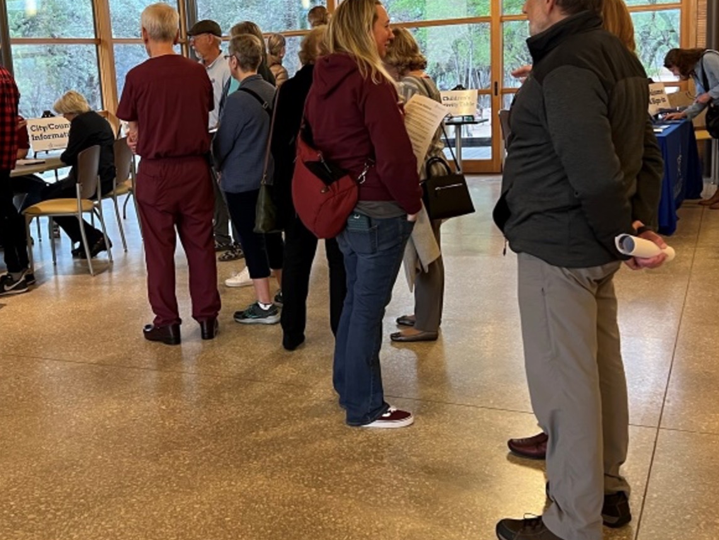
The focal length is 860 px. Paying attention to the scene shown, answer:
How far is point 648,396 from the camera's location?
3371mm

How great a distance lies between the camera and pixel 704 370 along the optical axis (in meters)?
3.65

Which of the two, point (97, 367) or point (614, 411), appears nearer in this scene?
point (614, 411)

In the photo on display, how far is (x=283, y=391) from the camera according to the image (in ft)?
11.3

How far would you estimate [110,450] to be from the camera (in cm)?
295

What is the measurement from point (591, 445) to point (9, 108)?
4.15 meters

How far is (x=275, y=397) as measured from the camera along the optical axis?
3390 mm

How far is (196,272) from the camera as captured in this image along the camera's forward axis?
409 centimetres

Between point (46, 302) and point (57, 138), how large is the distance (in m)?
1.91

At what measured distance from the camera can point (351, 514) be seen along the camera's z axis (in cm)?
253

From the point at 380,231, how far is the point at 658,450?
1.12 meters

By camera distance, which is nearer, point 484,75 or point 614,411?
point 614,411

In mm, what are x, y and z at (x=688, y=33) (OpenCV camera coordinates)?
(3374, -2465, 9231)

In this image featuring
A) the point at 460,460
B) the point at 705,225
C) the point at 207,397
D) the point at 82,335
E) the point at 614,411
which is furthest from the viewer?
the point at 705,225

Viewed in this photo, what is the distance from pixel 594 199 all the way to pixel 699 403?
162 cm

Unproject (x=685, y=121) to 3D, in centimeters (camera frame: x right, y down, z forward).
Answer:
(265, -123, 736)

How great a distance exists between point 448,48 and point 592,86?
8.27 meters

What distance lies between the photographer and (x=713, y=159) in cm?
827

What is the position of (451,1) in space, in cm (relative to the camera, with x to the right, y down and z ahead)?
(103, -304, 977)

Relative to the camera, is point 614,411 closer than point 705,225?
Yes

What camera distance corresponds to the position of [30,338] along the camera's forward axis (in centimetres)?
424

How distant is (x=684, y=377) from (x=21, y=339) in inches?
119

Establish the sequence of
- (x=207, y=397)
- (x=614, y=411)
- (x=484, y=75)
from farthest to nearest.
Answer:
(x=484, y=75) > (x=207, y=397) > (x=614, y=411)
